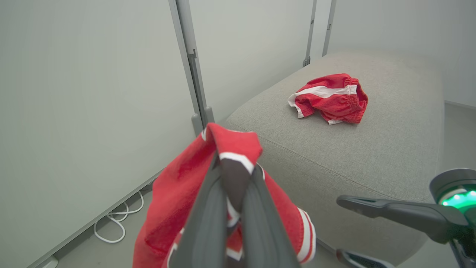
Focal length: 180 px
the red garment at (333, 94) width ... 4.8 in
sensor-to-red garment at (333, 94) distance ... 17.4 in
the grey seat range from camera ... 14.7 in
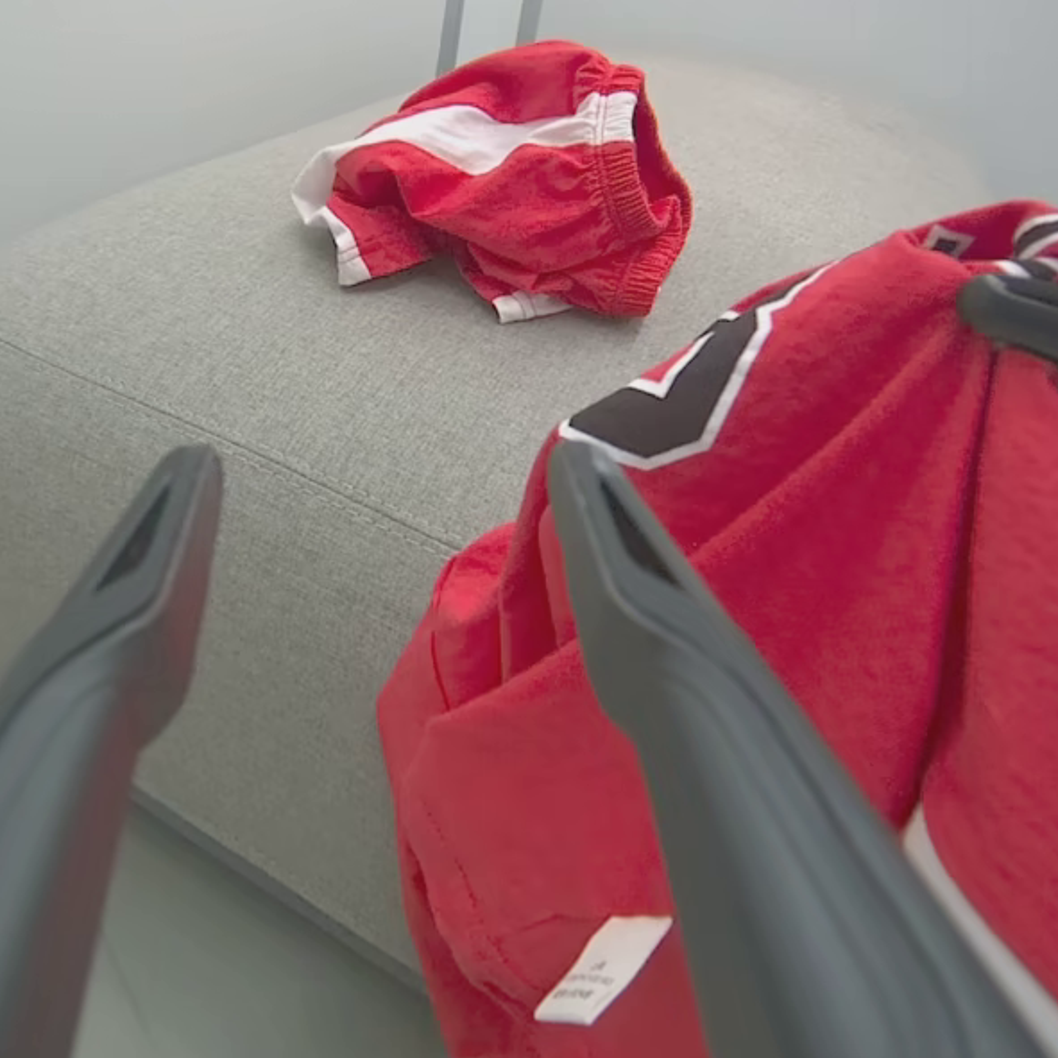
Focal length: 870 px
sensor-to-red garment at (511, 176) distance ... 14.7 in
